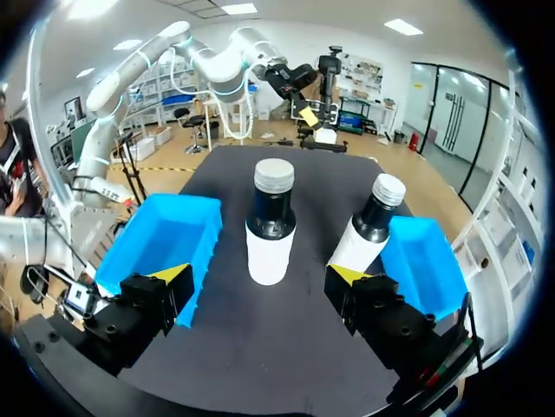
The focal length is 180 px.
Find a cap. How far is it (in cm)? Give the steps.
Pixel: (274, 174)
Edges: (254, 175), (293, 175)
Apparent span = 293 - 254 = 39 px
True span: about 3.7 cm
Distance from the camera = focal length * true span / apparent span = 180 * 3.7 / 39 = 17.1 cm
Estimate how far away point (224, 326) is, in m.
0.22
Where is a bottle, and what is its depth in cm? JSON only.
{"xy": [365, 238], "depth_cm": 20.2}
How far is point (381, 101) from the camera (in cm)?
336.2
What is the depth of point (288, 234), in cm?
20.8
